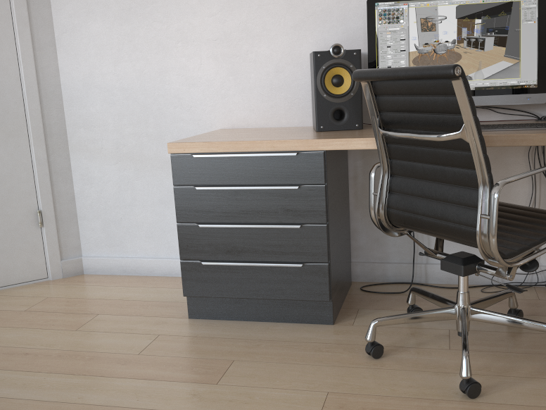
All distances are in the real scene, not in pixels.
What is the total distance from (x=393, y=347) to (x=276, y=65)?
4.57 ft

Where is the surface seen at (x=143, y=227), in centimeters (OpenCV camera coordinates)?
(-66, 12, 325)

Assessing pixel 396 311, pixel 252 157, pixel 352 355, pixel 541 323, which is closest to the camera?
pixel 541 323

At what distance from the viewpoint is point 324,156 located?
232 cm

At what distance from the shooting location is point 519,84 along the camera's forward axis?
2.49m

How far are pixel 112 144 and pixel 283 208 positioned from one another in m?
1.21

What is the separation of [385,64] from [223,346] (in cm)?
131

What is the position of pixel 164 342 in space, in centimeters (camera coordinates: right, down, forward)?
(-42, 53, 244)

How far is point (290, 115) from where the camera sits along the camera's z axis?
2922 mm

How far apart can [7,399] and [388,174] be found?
1471 millimetres

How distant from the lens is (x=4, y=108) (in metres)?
3.09

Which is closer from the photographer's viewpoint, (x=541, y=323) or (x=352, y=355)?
(x=541, y=323)

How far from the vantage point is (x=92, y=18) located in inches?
122

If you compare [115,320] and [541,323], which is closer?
[541,323]

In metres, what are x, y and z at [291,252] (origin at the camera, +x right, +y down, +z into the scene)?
(0.07, 0.19, 2.43)

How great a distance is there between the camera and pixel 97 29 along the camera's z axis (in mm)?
3091

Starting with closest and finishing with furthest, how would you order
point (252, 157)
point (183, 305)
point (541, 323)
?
point (541, 323) → point (252, 157) → point (183, 305)

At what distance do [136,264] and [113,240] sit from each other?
0.58ft

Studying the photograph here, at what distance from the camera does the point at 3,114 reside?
3.10 metres

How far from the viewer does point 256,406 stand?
191 centimetres

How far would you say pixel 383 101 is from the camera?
6.72ft

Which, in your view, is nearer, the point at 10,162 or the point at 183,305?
the point at 183,305

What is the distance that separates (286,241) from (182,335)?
0.56m
